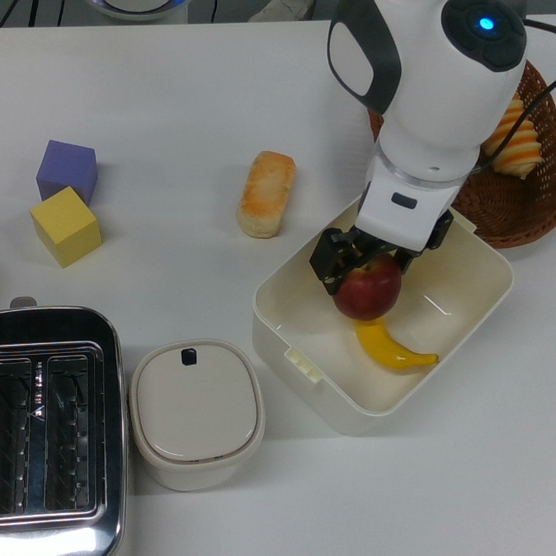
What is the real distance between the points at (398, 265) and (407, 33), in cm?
32.3
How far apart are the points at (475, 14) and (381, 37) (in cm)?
7.6
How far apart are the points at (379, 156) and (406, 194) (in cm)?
4.1
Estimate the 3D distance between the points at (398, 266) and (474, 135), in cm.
27.9
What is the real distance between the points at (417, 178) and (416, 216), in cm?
3.3
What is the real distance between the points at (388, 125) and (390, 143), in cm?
1.6
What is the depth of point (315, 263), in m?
0.786
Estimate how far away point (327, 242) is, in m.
0.751
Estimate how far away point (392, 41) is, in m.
0.595
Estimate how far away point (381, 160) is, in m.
0.655
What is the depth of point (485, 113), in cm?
56.8
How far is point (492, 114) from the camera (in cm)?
57.3
